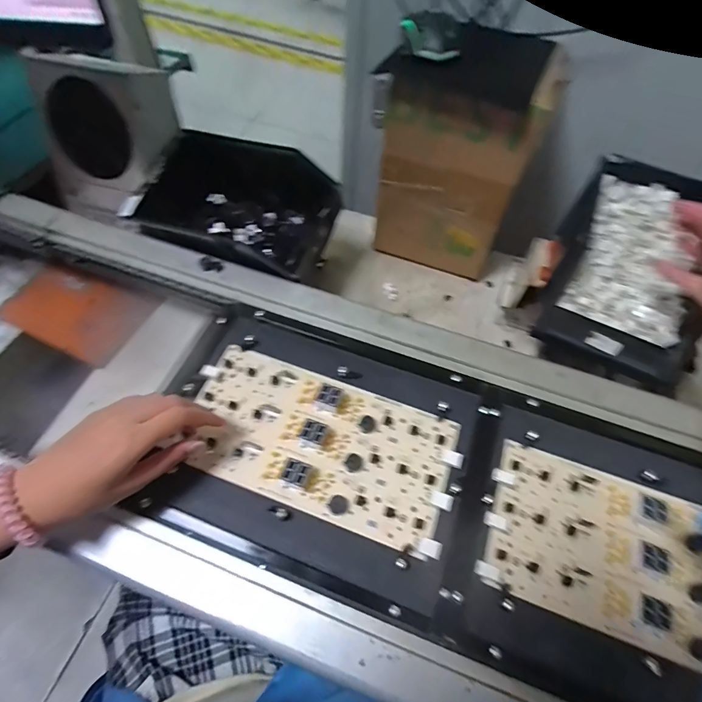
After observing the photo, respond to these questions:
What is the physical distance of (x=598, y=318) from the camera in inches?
18.25

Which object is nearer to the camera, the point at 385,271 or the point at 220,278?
the point at 220,278

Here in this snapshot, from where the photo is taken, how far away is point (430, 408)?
1.356ft

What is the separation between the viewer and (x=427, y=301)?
618 mm

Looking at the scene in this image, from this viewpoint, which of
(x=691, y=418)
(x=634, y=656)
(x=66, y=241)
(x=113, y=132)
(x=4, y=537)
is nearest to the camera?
(x=4, y=537)

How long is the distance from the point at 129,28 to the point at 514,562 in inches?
33.46

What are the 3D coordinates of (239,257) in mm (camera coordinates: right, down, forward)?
(-134, -112, 481)

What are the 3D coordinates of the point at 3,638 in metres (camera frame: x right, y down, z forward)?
(-0.798, 0.659, 0.921)

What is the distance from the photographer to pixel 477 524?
14.04 inches

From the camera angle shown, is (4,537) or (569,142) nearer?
(4,537)

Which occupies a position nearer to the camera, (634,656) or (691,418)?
(634,656)

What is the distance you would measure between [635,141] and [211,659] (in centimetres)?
90.8

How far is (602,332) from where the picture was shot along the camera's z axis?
44.8 centimetres

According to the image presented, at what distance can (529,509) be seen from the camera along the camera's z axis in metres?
0.368

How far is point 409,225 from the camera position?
0.600 m

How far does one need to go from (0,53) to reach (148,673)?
2.373 ft

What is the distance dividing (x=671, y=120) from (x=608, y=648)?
2.214 feet

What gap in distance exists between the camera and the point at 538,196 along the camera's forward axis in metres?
0.692

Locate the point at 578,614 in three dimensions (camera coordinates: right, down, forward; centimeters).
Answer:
(18.4, 21.3, 32.6)

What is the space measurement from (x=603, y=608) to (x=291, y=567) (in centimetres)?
26.0

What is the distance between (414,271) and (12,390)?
62.3cm

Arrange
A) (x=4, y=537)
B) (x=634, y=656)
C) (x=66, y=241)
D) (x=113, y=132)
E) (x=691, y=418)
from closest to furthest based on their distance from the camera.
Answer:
(x=4, y=537)
(x=634, y=656)
(x=691, y=418)
(x=66, y=241)
(x=113, y=132)

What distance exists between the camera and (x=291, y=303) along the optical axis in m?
0.464
